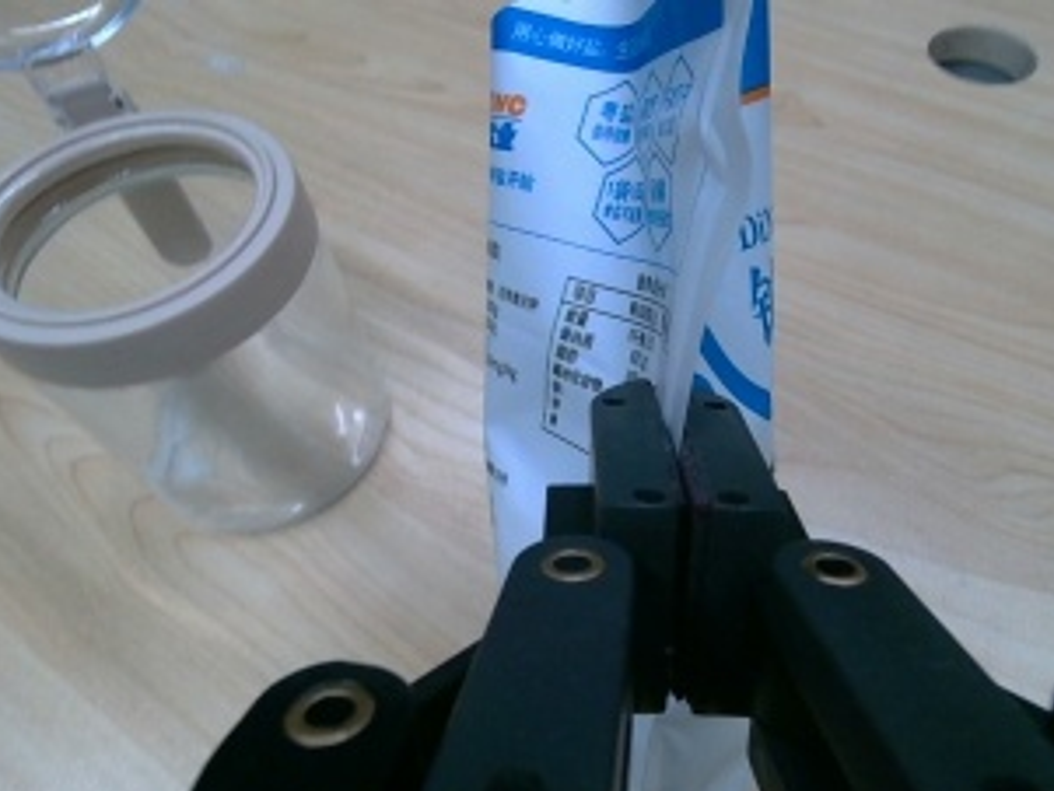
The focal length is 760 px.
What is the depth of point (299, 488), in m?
0.221
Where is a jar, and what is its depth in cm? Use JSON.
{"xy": [117, 236], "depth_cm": 30.7}
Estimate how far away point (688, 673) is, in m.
0.085
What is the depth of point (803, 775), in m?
0.068
